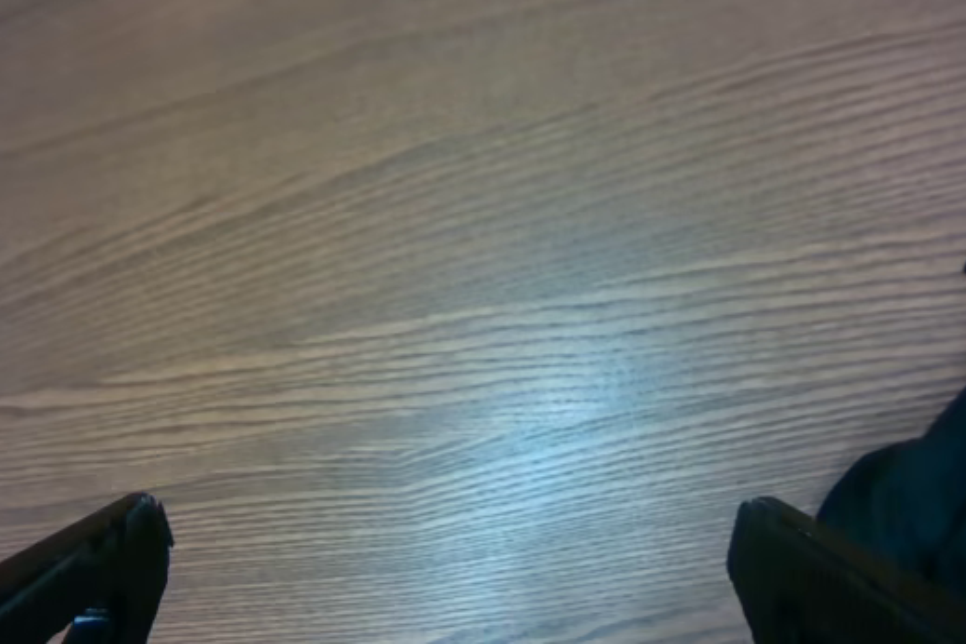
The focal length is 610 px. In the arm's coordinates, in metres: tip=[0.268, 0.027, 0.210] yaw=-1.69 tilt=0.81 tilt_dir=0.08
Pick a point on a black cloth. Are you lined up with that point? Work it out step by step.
Black cloth: at (940, 501)
Going straight down, the gripper lands at: (540, 533)
Error right in the image ≈ 0.168 m
Error up in the image ≈ 0.012 m
Image right, in the arm's axes = (cos(yaw), sin(yaw)) = (cos(-1.69), sin(-1.69)) = (-0.119, -0.993)
Image up, in the arm's axes = (-sin(yaw), cos(yaw)) = (0.993, -0.119)
Move = error right × image right + error up × image up = 0.168 × (-0.119, -0.993) + 0.012 × (0.993, -0.119) = (-0.008, -0.168) m
Target = tip + move = (0.268, 0.027) + (-0.008, -0.168) = (0.260, -0.141) m
Length of the move = √((-0.008)² + (-0.168)²) = 0.168 m
Lined up (within 0.02 m)? 0.168 ≥ 0.02, so no
